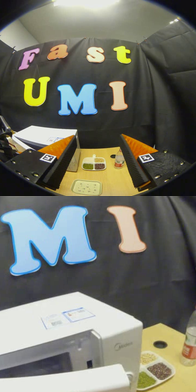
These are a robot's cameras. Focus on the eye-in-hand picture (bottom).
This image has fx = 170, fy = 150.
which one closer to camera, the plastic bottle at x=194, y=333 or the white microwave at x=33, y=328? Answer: the white microwave
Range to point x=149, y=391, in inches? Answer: 14.9 inches
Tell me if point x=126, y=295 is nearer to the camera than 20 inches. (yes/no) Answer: no
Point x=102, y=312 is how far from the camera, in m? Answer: 0.314 metres
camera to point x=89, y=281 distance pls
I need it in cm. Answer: 71.2 centimetres
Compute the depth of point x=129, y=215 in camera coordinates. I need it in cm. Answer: 75.0 centimetres
